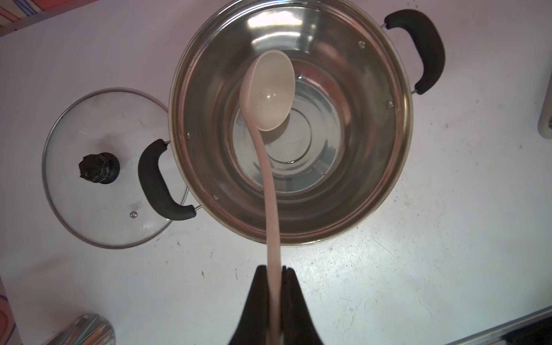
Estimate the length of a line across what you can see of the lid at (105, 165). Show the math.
Physical span ≈ 24.9 cm
Edges: (104, 89), (107, 247)
Span in the image = √((107 − 104)² + (247 − 89)²) = 158 px
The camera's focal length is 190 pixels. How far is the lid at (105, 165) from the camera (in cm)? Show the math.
Depth = focal length × physical span / span in the image = 190 × 24.9 / 158 = 29.9 cm
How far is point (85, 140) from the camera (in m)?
0.323
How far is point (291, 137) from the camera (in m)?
0.329
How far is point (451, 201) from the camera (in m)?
0.325
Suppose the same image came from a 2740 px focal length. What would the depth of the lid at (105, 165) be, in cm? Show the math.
Depth = focal length × physical span / span in the image = 2740 × 24.9 / 158 = 431.8 cm
